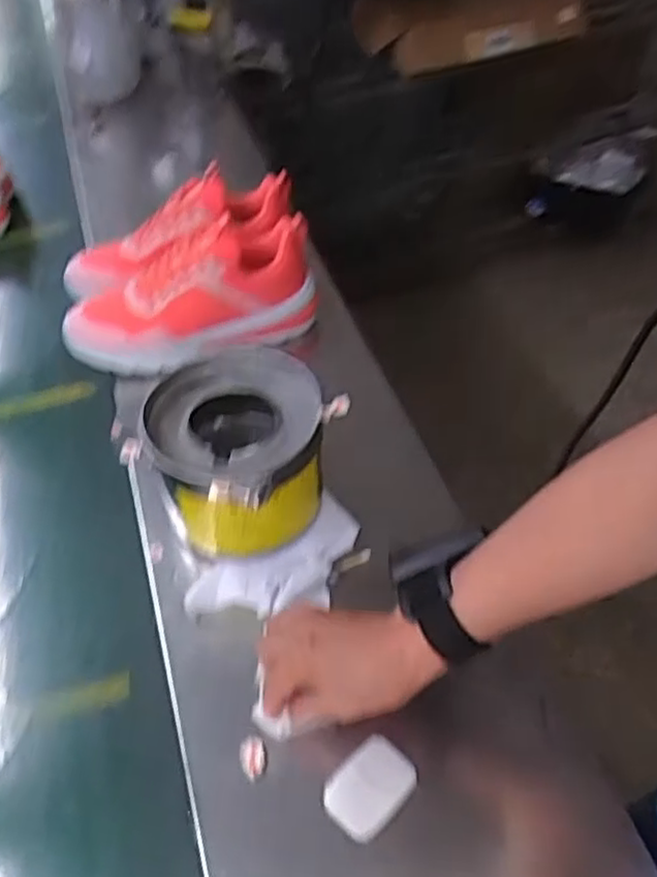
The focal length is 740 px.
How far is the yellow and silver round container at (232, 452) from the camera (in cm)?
62.9
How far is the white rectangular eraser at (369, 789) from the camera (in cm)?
49.8
